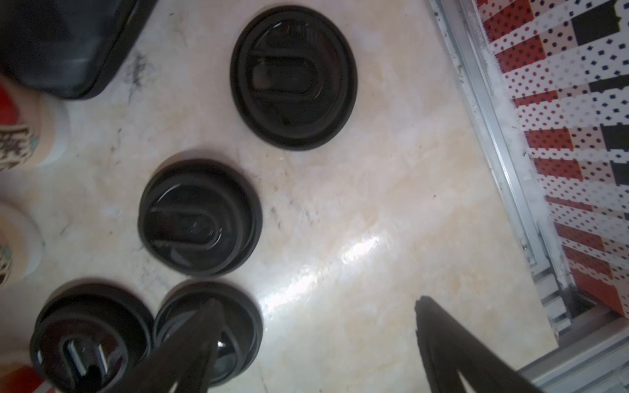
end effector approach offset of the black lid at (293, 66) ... 10 centimetres
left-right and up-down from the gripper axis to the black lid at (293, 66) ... left 2 centimetres, up 9 centimetres
